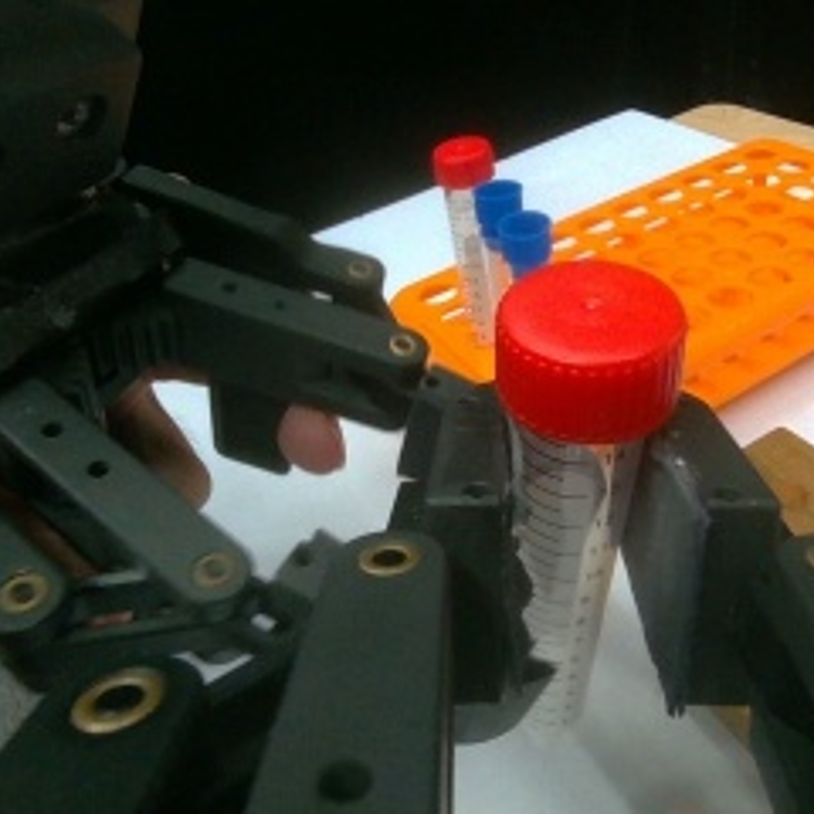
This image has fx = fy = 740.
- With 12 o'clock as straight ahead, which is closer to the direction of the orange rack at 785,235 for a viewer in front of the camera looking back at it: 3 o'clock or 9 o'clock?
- 9 o'clock
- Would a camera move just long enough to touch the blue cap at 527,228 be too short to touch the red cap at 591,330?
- no
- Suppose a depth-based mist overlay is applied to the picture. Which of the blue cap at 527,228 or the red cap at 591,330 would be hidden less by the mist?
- the red cap
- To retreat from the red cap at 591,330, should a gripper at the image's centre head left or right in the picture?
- left
